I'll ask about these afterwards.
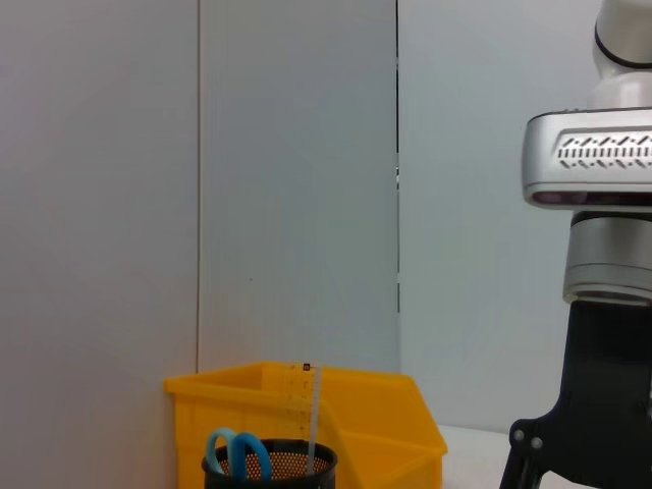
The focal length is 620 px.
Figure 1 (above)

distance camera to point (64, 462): 19.1 in
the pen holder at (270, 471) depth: 13.6 in
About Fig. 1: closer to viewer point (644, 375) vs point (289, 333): point (644, 375)
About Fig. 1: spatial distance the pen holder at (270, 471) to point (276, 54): 19.9 in
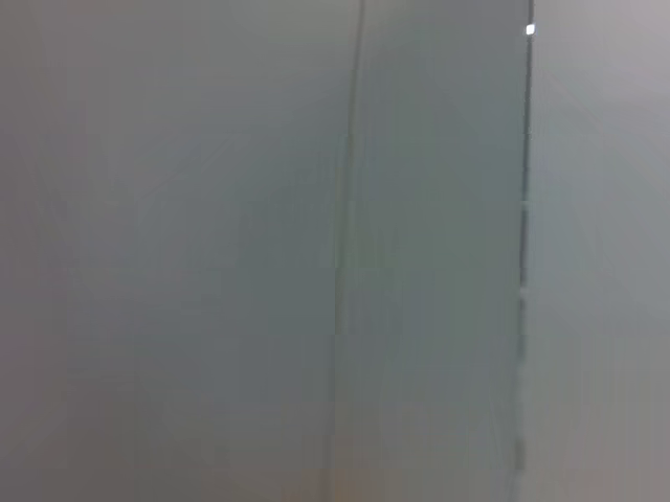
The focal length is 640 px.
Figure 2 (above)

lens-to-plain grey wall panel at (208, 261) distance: 18.1 in
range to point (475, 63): 32.1 in
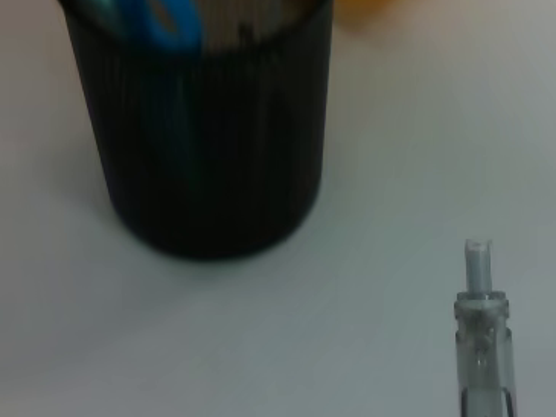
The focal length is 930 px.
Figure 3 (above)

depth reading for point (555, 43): 15.2 in
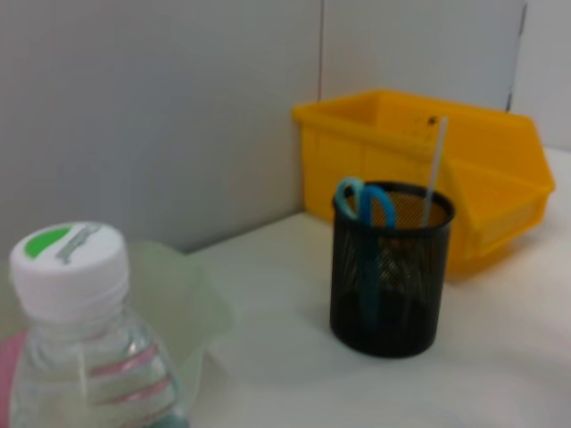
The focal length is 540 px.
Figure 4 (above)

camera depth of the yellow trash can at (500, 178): 21.1 in
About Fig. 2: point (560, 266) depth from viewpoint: 34.7 in
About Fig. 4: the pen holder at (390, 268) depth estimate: 14.4 in
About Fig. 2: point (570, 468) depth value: 32.5 in
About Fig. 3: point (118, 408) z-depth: 11.6 in
